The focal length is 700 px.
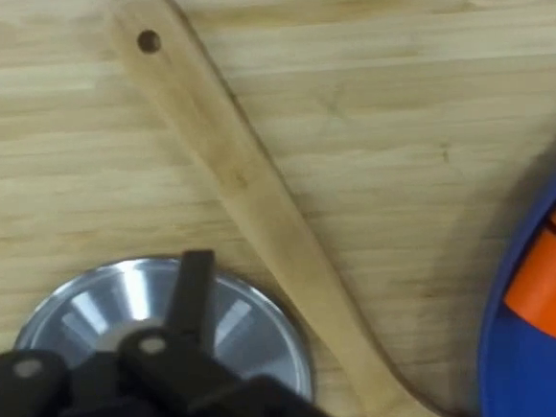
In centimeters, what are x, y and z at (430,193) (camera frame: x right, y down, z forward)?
(5.7, -0.6, 26.0)

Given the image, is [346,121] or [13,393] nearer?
[13,393]

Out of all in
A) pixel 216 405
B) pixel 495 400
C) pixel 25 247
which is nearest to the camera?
pixel 216 405

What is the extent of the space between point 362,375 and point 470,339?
47mm

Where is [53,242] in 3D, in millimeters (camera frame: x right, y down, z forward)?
(-84, 12, 262)

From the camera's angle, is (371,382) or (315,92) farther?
(371,382)

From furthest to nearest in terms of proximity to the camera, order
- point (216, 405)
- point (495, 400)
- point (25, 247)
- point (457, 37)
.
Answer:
1. point (495, 400)
2. point (25, 247)
3. point (457, 37)
4. point (216, 405)

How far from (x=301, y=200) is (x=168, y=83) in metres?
0.07

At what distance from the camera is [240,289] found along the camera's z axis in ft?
0.88

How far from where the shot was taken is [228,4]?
0.757 feet

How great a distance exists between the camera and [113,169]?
0.826 ft

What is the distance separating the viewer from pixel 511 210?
0.26m

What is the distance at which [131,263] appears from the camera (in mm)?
263

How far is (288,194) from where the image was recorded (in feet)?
0.83

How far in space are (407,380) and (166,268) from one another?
11.1 centimetres

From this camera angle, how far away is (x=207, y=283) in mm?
141

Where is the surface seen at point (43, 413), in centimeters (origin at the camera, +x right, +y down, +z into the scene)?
(-3.3, 2.8, 9.8)

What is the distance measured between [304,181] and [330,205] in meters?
0.01

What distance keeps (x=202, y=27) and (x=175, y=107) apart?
0.03 metres

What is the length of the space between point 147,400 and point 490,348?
0.663 ft

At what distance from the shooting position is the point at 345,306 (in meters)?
0.27

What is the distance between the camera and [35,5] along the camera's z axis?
0.750 ft

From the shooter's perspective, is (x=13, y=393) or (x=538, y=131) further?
(x=538, y=131)
